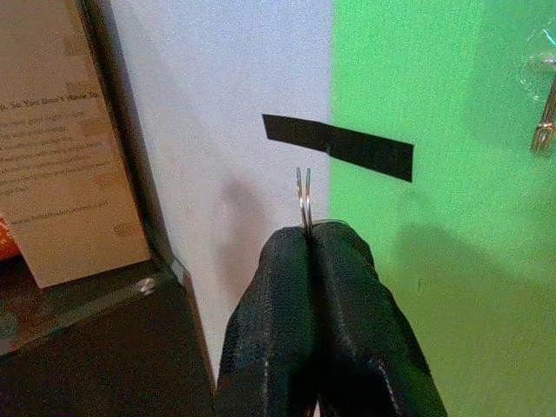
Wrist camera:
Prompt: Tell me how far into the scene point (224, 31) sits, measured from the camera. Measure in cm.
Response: I'd estimate 24.8 cm.

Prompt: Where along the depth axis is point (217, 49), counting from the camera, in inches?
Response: Looks like 10.4 in.

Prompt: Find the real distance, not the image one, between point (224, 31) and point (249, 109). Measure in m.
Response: I get 0.058 m.

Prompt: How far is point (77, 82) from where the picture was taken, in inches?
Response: That's 17.2 in.

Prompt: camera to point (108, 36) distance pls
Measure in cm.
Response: I'd estimate 48.9 cm.

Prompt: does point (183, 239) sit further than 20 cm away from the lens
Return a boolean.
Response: True

